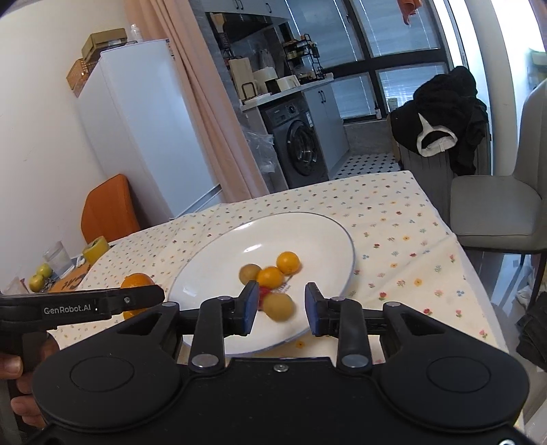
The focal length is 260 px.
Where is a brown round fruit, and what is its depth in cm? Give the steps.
Pixel: (279, 305)
Edge pixels: (267, 294), (290, 318)
Apparent span = √((290 - 267)² + (318 - 294)²) = 33 px
Real span ≈ 3.1 cm
Depth = focal length × real span / apparent span = 260 × 3.1 / 33 = 24.4 cm
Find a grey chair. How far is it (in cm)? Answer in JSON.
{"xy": [496, 212], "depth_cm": 63.3}
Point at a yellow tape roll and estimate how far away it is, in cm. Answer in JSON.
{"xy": [96, 248], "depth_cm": 52.9}
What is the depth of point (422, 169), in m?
0.958
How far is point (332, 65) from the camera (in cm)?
228.7
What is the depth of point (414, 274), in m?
0.204
